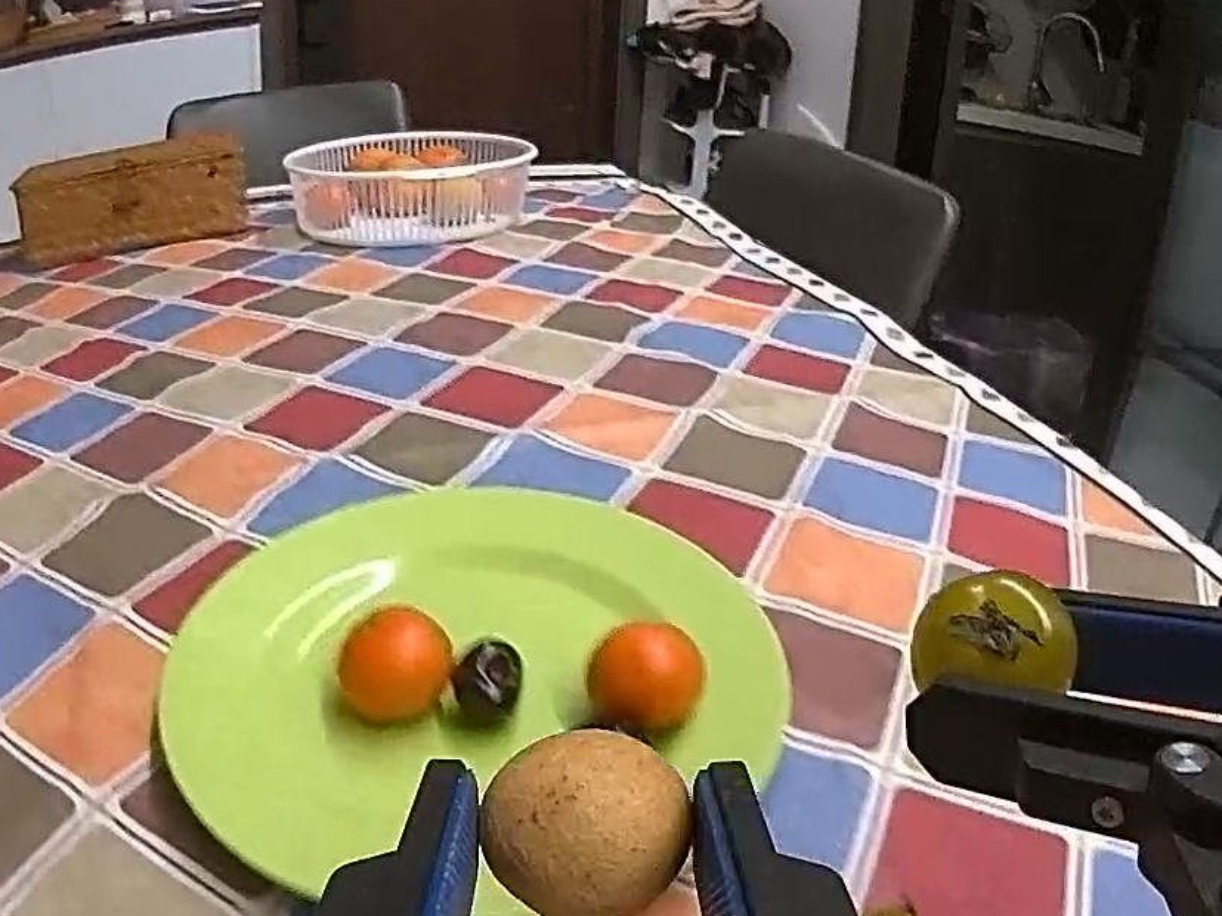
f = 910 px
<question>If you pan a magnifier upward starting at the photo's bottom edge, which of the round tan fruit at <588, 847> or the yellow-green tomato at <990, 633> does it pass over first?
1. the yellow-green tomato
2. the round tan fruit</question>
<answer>2</answer>
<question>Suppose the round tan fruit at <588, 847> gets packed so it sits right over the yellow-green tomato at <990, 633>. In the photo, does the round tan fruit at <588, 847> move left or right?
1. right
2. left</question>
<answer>1</answer>
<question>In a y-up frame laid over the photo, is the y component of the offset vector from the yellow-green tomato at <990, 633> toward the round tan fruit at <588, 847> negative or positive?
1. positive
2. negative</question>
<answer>2</answer>
